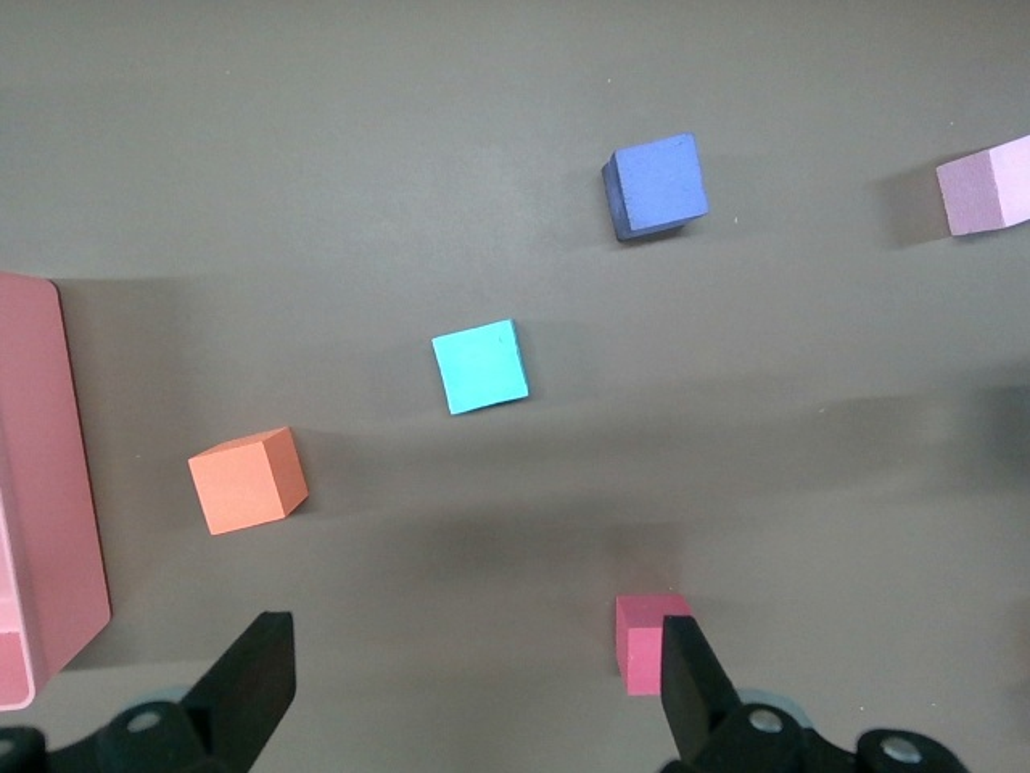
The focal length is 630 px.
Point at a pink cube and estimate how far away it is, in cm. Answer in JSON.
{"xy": [638, 612], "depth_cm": 52.8}
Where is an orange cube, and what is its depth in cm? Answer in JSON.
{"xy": [248, 479], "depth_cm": 47.1}
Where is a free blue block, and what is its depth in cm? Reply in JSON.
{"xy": [652, 177], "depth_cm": 45.2}
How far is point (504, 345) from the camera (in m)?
0.465
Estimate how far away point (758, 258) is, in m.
0.519
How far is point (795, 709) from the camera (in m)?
0.574
